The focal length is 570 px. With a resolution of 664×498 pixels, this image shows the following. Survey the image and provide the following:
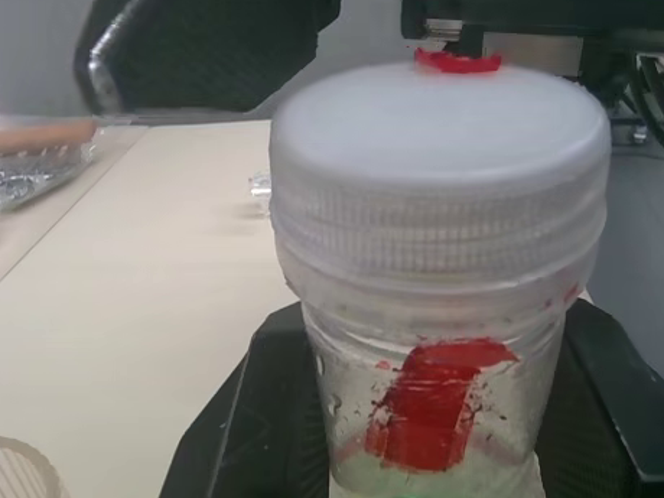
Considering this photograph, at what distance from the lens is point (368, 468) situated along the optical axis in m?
0.070

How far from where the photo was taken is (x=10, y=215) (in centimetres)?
47.7

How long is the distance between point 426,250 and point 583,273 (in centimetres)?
1.9

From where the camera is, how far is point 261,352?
0.234ft

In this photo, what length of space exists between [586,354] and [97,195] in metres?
0.503

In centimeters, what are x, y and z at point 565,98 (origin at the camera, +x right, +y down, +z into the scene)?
(2.6, -1.7, 6.1)

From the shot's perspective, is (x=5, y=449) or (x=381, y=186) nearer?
(x=381, y=186)

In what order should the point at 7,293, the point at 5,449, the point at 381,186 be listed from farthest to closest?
the point at 7,293, the point at 5,449, the point at 381,186

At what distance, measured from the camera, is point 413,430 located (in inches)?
2.51

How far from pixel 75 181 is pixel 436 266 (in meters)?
0.541

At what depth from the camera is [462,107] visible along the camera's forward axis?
0.198 ft

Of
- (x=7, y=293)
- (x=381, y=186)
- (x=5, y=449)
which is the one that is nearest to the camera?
(x=381, y=186)

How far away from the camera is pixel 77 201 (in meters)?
0.502

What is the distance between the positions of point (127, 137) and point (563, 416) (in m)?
0.623

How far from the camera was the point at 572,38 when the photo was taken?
0.314ft

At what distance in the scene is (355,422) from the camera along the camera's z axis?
67 mm

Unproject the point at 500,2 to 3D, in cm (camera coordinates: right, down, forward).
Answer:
(2.9, -4.3, 9.7)

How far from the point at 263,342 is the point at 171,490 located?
2.0cm

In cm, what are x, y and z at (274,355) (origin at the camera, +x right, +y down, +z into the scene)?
(-0.7, 1.3, 7.1)

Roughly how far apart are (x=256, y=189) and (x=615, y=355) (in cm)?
40.5

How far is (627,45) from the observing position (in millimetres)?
93

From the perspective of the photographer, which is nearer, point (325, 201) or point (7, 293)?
point (325, 201)

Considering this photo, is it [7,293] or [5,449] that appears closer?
[5,449]
